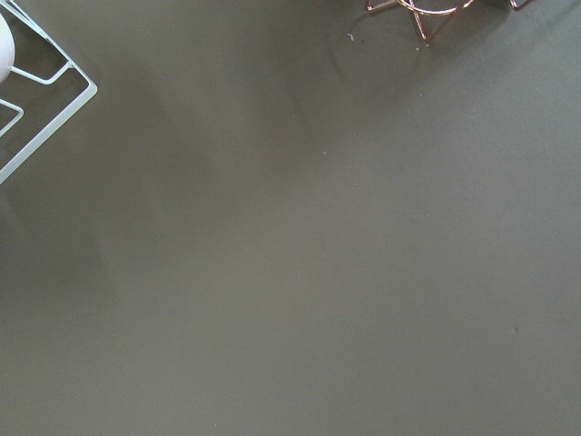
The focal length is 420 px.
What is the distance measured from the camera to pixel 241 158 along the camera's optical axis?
1.205 feet

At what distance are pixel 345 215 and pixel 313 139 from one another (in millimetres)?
73

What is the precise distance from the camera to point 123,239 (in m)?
0.36

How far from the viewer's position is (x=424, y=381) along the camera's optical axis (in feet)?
1.24

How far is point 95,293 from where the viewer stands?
36.2cm

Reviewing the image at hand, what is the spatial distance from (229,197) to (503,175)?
24.6cm

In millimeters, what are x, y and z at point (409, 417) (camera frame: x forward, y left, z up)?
(376, -106, -176)

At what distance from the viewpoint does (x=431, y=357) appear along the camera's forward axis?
14.84 inches

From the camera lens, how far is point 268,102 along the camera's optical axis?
1.207 feet

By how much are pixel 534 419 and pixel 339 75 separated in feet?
1.17

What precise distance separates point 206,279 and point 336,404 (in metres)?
0.16

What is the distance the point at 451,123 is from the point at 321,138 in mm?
117

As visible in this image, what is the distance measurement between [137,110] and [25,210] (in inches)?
5.01

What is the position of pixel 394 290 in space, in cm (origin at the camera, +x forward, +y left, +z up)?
(37.5, -9.2, -6.2)

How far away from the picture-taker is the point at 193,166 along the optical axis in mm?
365

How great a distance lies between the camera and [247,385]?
14.52 inches

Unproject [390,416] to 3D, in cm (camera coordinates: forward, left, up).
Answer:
(37.5, -8.9, -17.4)

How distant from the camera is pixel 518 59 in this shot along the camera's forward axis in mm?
379
